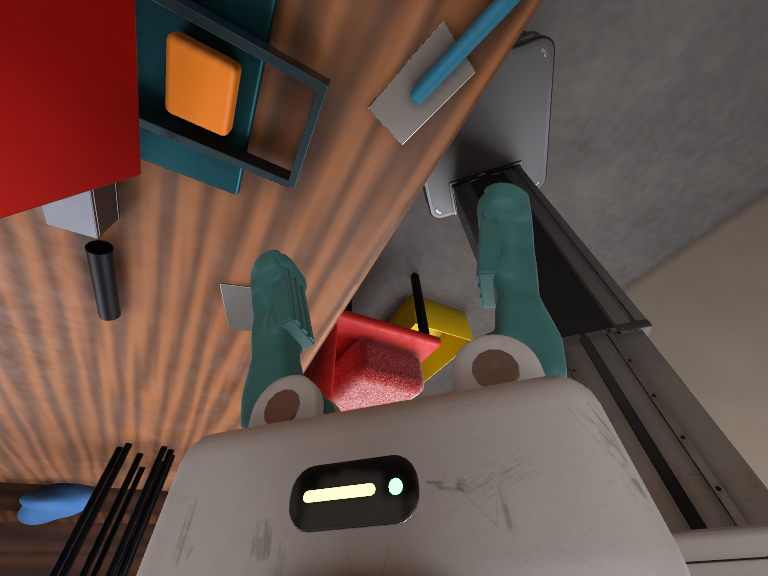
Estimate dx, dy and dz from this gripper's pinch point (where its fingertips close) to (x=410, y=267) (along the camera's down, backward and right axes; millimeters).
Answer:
(-90, -1500, 141)

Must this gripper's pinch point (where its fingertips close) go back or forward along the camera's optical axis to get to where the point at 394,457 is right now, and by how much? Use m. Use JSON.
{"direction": "back", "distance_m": 0.078}

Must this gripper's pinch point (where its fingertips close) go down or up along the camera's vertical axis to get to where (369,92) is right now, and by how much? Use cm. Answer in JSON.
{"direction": "up", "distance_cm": 16.2}

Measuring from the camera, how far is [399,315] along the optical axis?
181.4 cm

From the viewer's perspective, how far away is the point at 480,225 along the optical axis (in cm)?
10.0

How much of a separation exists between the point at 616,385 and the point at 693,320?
59.35 inches

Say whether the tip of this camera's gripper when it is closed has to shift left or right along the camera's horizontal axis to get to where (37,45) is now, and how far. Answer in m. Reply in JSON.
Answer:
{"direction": "left", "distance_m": 0.188}

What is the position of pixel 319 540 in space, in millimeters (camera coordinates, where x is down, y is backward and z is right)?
(33, -40, -8)

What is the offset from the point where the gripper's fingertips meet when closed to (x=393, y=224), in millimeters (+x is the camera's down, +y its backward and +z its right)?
(-62, -267, 12)

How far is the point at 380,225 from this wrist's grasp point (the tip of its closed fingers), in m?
0.273

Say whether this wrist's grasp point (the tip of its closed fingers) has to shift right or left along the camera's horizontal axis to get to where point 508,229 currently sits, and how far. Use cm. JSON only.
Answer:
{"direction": "right", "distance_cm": 3.8}

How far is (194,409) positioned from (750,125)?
213.0 centimetres

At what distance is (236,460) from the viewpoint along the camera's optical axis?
0.169 ft

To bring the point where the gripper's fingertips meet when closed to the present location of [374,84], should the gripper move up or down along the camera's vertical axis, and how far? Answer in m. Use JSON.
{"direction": "up", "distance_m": 0.167}

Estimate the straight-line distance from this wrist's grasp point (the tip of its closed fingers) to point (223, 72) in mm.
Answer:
233

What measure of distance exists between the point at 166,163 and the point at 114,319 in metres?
0.293

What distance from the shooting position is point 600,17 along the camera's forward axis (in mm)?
930

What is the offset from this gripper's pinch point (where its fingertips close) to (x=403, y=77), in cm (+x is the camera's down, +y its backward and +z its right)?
(-17.0, -15.2, 1.8)

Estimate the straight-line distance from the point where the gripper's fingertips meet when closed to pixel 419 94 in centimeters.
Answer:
21.9

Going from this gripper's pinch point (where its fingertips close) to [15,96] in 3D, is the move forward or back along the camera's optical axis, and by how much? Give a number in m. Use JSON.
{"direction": "forward", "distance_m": 0.047}
